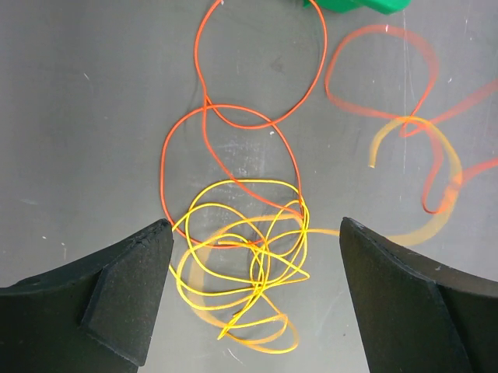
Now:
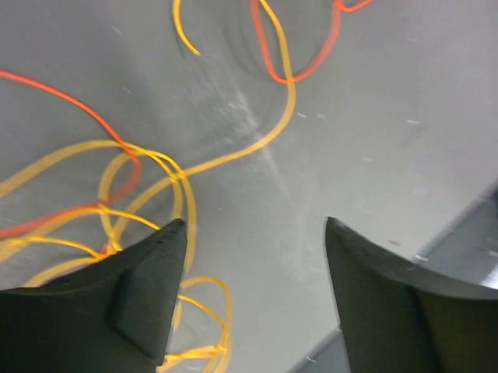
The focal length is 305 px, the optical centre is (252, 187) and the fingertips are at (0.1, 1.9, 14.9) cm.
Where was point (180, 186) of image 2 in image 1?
[301, 236]
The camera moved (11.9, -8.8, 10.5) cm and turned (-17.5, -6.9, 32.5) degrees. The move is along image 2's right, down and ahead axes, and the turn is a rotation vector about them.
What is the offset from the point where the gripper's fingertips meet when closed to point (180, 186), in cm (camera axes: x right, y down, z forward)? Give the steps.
In image 1: (301, 236)
Lens distortion: small
Corrected for the turn = (301, 236) rotated by (17.5, 6.9, -32.5) degrees = (332, 101)
Parallax in x = 332 − 180 = 152 px
Pixels from centre = 332 − 252 = 80 px
Depth = (focal length × move right − pixels from centre × move ahead) / parallax = (305 × 11.9 − 80 × 10.5) / 152 = (3629.5 − 840) / 152 = 2789.5 / 152 = 18.4 cm
Right of the camera = (x − centre x) × depth / focal length = (180 − 252) × 18.4 / 305 = -4.3 cm
Down from the camera = (y − centre y) × depth / focal length = (186 − 187) × 18.4 / 305 = -0.1 cm
From the fingertips = (right, down, depth) − fingertips = (-4.3, -0.1, 18.4) − (0.1, 1.9, 14.9) = (-4.4, -2.0, 3.5) cm
Would the fingertips close on that exact spot? no
